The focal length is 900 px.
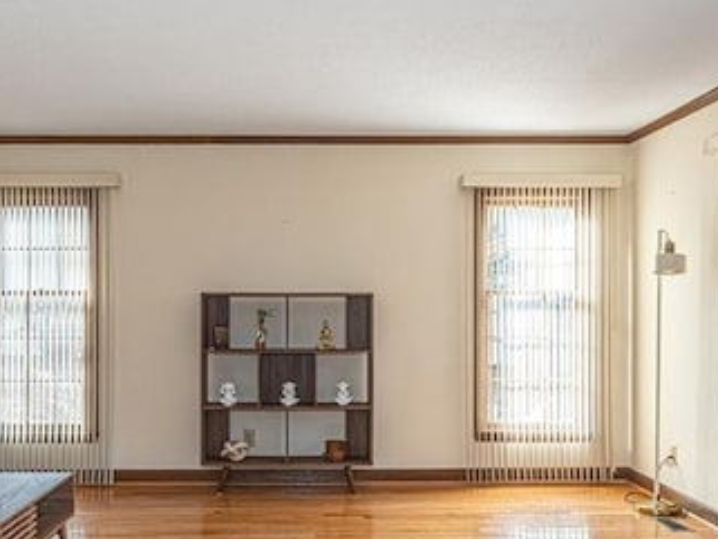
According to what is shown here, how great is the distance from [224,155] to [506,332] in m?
2.65

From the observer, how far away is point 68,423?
6.88 metres

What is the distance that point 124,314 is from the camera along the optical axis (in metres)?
7.01

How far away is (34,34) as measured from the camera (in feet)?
14.7

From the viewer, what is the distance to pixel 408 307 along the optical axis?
7317 millimetres

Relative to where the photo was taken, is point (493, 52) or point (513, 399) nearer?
point (493, 52)

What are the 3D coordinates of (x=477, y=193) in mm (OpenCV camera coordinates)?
(919, -596, 7426)

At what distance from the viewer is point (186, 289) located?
23.3 ft

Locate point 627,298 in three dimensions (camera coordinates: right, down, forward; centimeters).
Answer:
(210, 25, 752)

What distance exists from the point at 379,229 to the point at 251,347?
1.40 m

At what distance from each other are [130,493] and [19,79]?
125 inches

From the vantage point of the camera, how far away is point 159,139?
23.3ft

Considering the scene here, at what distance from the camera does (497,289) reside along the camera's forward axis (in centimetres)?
740

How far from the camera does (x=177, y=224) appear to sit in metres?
7.12

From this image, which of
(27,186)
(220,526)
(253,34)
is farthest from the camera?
(27,186)

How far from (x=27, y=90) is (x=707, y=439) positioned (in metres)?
4.95

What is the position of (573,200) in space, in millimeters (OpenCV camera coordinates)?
(1674, -537, 7518)

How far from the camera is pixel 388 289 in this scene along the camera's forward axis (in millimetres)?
7304

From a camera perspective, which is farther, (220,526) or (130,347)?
(130,347)

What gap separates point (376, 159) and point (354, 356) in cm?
159

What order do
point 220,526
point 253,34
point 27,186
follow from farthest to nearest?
point 27,186
point 220,526
point 253,34

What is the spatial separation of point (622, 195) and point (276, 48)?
3765mm

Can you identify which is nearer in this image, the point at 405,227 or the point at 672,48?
the point at 672,48
